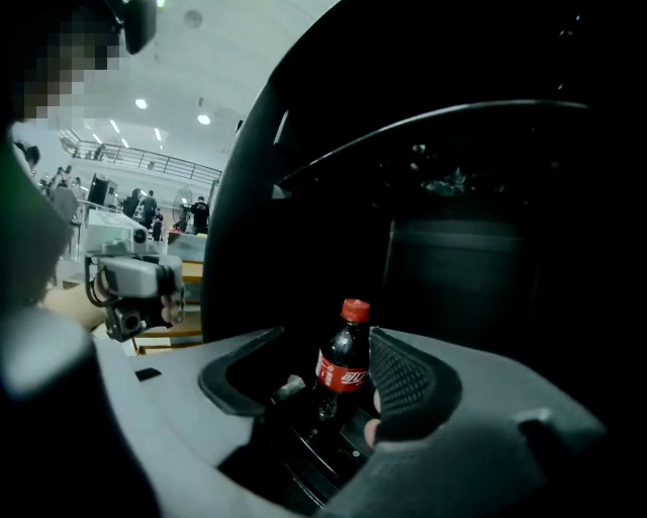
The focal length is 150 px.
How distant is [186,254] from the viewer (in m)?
0.612

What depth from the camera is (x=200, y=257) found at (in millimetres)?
664

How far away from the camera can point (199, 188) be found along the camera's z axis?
509.5 cm

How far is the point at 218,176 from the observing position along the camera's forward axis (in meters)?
5.672

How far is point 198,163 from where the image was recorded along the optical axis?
4957mm
